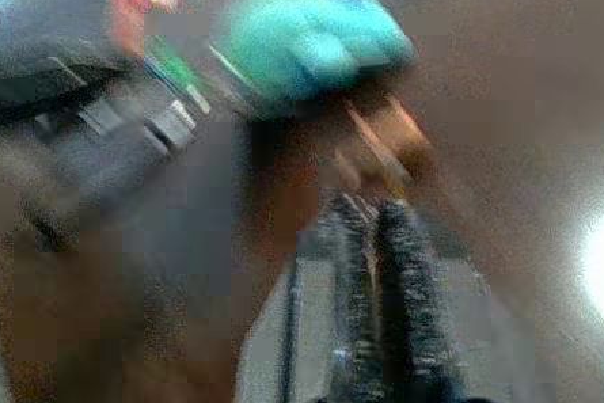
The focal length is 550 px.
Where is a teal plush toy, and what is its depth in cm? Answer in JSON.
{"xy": [295, 42], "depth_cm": 25.3}
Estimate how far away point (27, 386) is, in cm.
20.6
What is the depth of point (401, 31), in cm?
27.1
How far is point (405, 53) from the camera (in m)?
0.256
